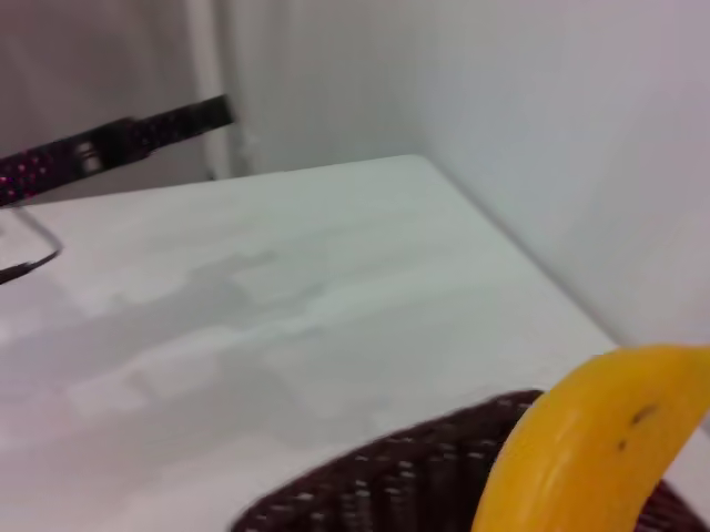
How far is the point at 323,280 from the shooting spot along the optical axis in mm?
555

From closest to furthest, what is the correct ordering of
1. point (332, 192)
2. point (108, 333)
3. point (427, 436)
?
point (427, 436), point (108, 333), point (332, 192)

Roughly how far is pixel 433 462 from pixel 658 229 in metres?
0.259

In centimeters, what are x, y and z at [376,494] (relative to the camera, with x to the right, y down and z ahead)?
(0.7, 11.2, 33.3)

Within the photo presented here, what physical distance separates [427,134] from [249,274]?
0.298 metres

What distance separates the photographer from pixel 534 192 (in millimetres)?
602

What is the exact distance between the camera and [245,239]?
0.592 meters

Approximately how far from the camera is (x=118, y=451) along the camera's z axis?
406 mm

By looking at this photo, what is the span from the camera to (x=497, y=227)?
0.656 meters

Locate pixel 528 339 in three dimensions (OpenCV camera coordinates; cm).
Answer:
(12.8, 5.6, 51.9)

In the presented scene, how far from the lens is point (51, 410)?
1.403ft

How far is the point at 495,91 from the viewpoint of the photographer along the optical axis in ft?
2.035

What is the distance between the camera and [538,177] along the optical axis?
0.591 metres

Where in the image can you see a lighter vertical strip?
(202, 67)

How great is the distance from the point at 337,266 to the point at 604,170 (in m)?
0.226

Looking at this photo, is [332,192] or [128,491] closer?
[128,491]

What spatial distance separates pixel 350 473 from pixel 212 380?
0.555ft

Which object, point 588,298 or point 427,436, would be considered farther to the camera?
point 588,298
